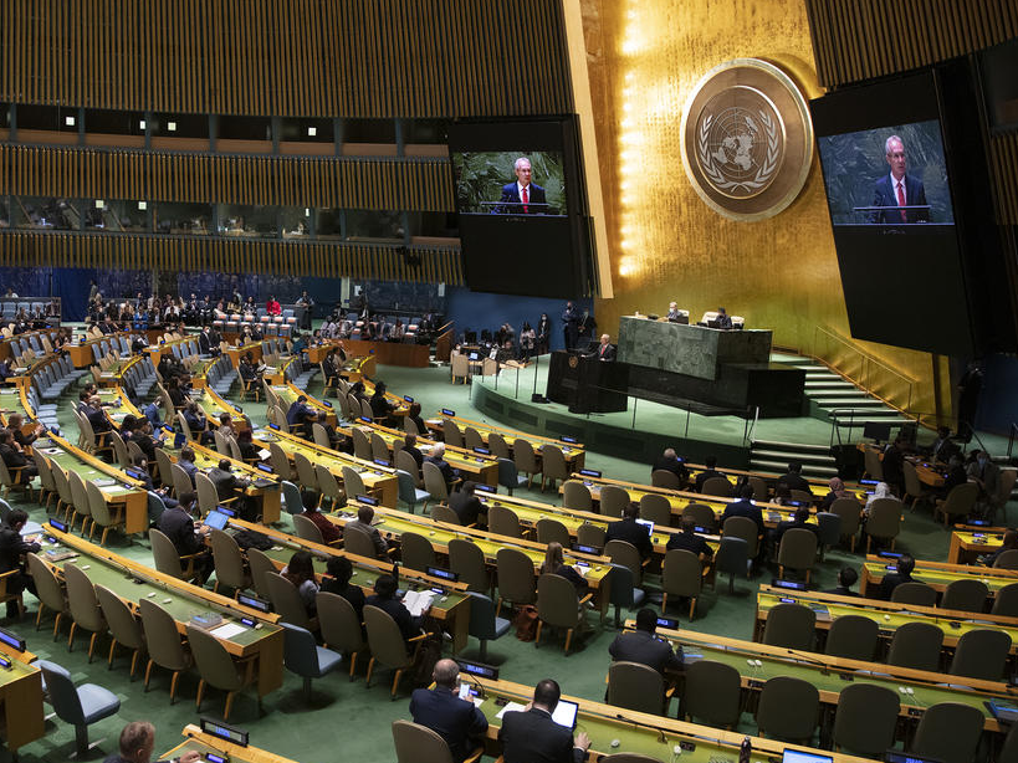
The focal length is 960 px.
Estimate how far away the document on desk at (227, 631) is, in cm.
725.8
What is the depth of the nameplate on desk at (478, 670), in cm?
635.0
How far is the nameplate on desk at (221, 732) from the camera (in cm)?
537.5
